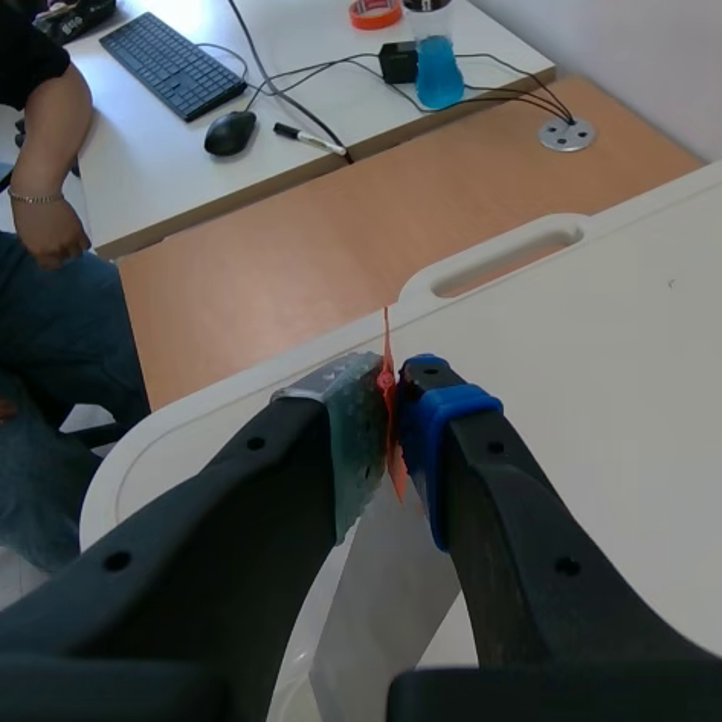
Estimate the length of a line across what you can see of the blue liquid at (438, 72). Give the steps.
Physical span: about 5.7 cm
Edges: (419, 72), (460, 72)
Span in pixels = 460 - 419 = 41 px
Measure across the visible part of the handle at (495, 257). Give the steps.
Physical span: about 13.0 cm
Edges: (399, 301), (588, 217)
Span in pixels = sqrt((588 - 399)^2 + (301 - 217)^2) = 207 px
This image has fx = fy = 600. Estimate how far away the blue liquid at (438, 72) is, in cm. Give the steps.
Depth = focal length * physical span / span in pixels = 600 * 5.7 / 41 = 83.4 cm
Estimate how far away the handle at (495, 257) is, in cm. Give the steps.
Depth = focal length * physical span / span in pixels = 600 * 13.0 / 207 = 37.7 cm
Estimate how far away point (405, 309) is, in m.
0.346
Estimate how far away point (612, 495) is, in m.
0.273
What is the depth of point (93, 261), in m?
0.964
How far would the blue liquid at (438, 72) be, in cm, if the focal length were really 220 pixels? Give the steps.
Depth = focal length * physical span / span in pixels = 220 * 5.7 / 41 = 30.6 cm
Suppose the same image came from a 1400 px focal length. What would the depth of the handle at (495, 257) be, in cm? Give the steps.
Depth = focal length * physical span / span in pixels = 1400 * 13.0 / 207 = 87.9 cm
